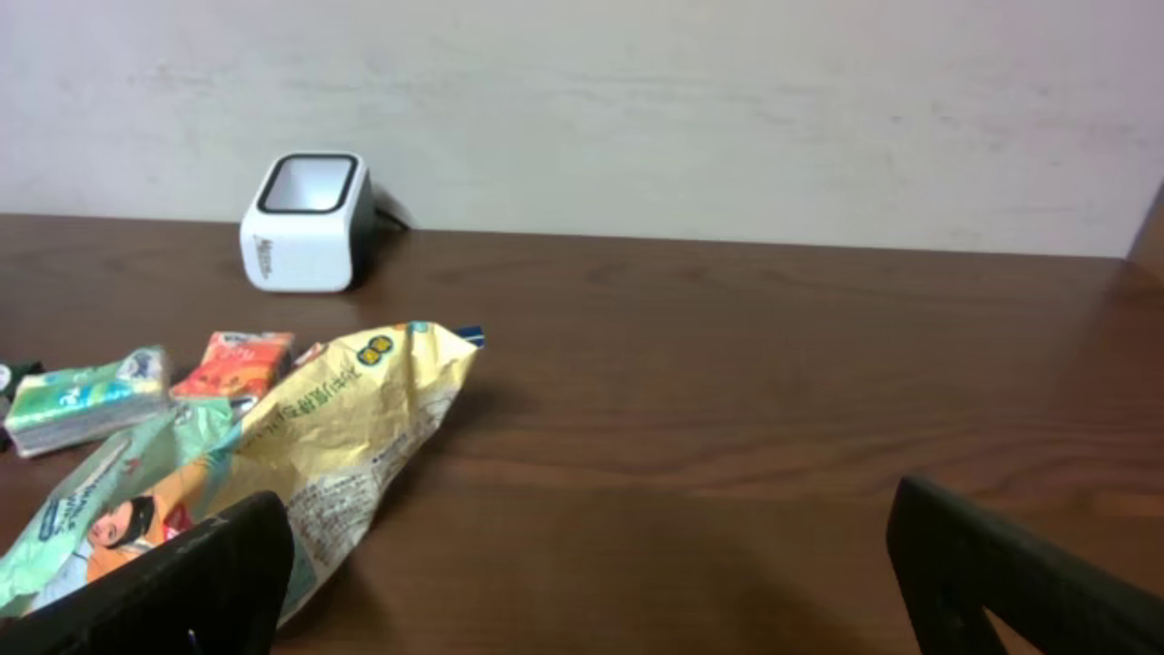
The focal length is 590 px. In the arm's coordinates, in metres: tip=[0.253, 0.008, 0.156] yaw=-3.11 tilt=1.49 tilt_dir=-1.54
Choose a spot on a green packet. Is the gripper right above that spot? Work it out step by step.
Green packet: pixel (155, 446)
Where the gripper would land: below the image
Gap right in the image ≈ -0.201 m
Gap up in the image ≈ 0.148 m
Image right, in the arm's axes = (cos(yaw), sin(yaw)) = (cos(-3.11), sin(-3.11)) = (-1.000, -0.032)
Image up, in the arm's axes = (-sin(yaw), cos(yaw)) = (0.032, -1.000)
Move = gap right * image right + gap up * image up = -0.201 * (-1.000, -0.032) + 0.148 * (0.032, -1.000) = (0.206, -0.142) m
Target = tip + move = (0.253, 0.008) + (0.206, -0.142) = (0.459, -0.134) m
Distance to move = sqrt(0.206^2 + (-0.142)^2) = 0.250 m
Lined up (within 0.02 m)? 0.250 >= 0.02, so no
